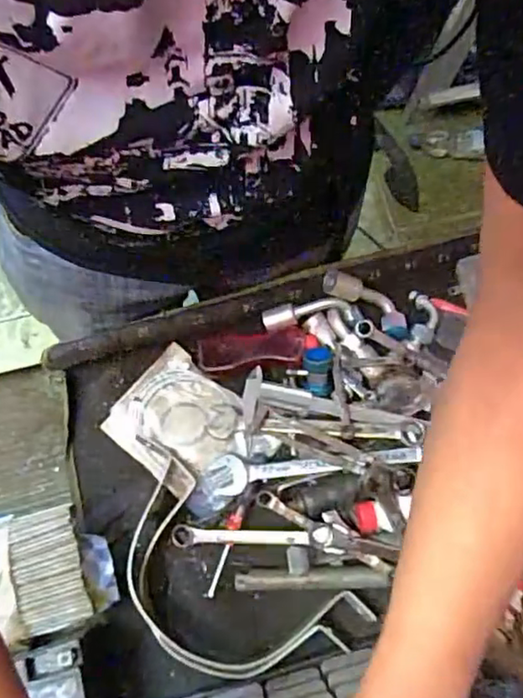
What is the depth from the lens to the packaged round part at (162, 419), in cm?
67.3
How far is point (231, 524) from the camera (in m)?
0.64
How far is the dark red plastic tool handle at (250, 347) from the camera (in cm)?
68.6
